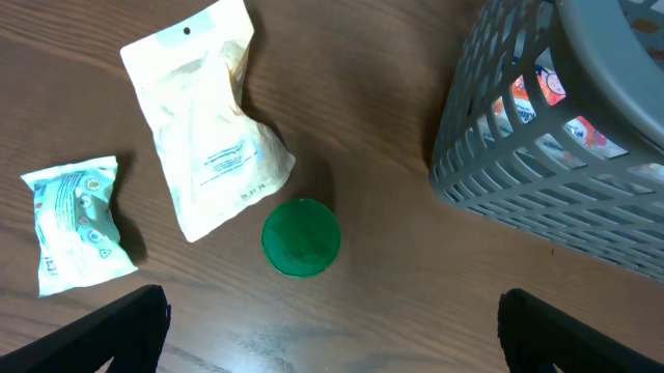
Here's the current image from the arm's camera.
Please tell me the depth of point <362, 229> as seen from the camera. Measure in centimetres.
36.6 cm, roughly.

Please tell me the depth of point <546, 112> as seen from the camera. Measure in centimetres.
15.6 cm, roughly.

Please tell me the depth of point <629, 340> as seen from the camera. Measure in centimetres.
36.9 cm, roughly.

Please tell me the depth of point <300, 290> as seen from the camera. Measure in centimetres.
34.5 cm, roughly.

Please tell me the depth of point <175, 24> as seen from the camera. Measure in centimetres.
37.3 cm, roughly.

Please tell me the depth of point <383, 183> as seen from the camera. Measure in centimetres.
38.1 cm, roughly.

